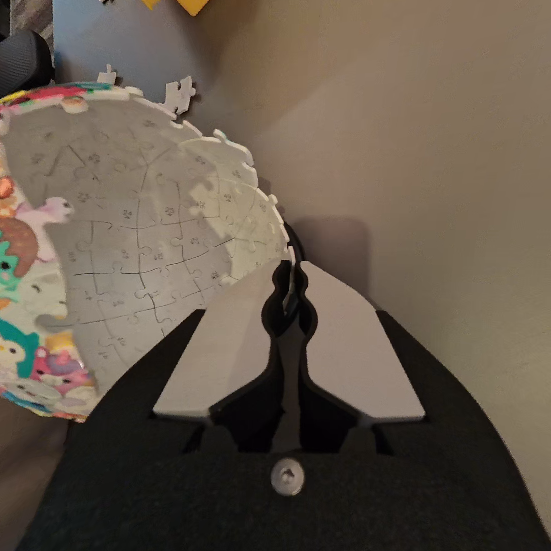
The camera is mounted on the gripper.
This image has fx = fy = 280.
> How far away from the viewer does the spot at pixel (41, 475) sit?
I'd say 24.4 centimetres.
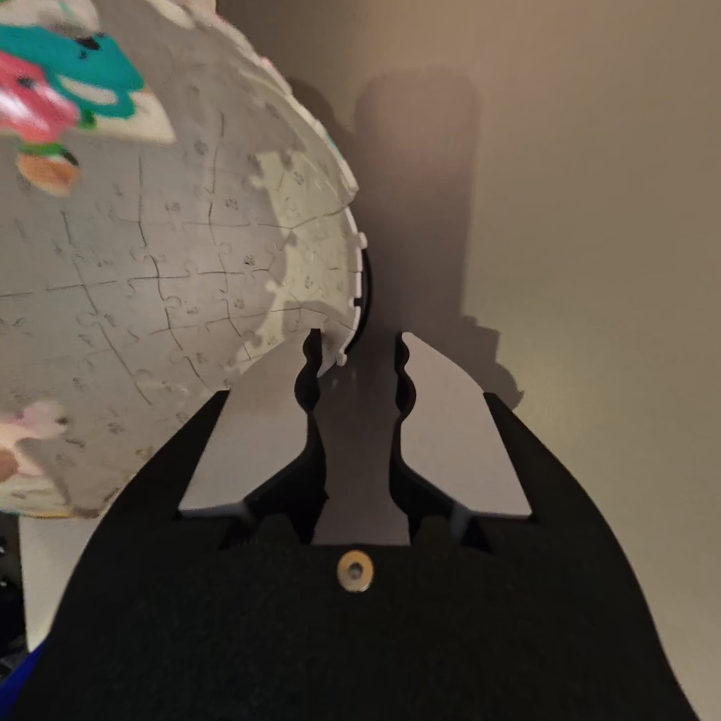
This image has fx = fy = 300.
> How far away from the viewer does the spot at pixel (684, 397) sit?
I'd say 11.6 centimetres.
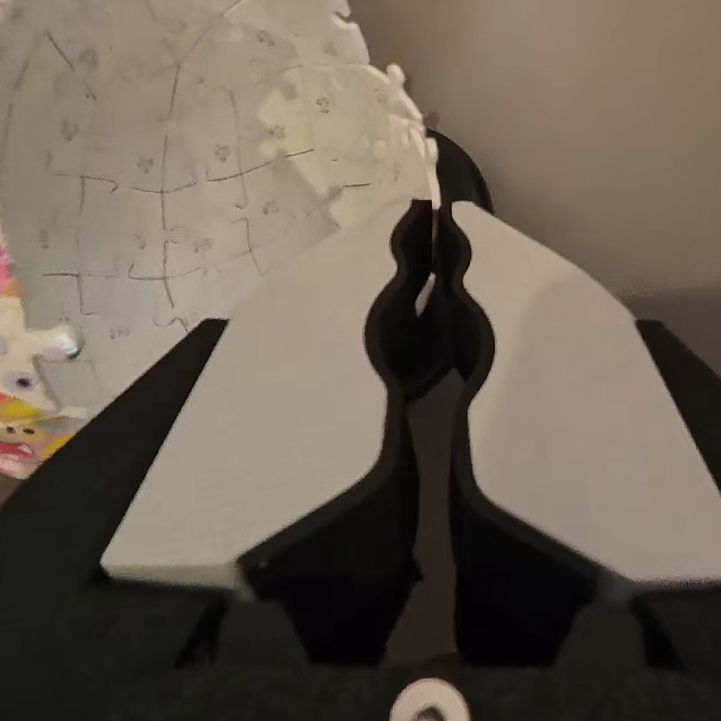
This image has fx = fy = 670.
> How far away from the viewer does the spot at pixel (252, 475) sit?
I'd say 7.6 centimetres.
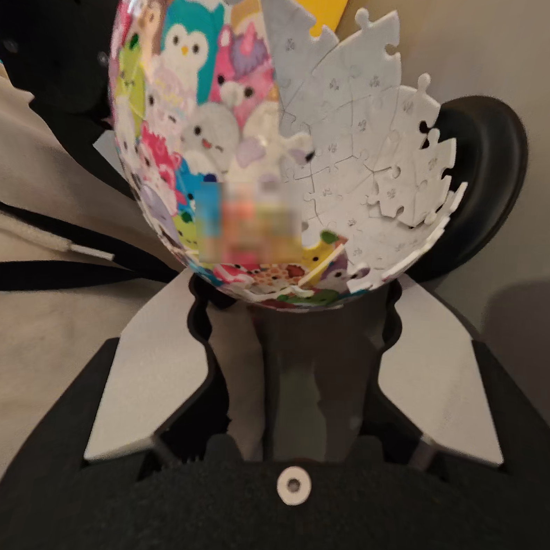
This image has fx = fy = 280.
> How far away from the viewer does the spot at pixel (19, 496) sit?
I'd say 5.2 centimetres.
